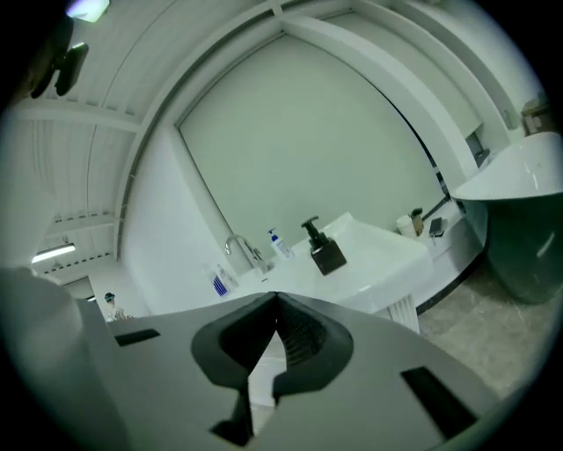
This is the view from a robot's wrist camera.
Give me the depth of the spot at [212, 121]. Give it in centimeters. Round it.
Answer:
Maybe 90 cm.
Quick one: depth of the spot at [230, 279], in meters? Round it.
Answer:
0.76 m, roughly.
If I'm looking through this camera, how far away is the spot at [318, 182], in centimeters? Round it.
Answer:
76 cm from the camera.
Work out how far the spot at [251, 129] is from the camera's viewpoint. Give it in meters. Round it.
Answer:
Depth: 0.82 m.
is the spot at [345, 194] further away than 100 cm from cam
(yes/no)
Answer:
no
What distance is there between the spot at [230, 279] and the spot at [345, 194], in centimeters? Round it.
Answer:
Best guess: 86 cm.
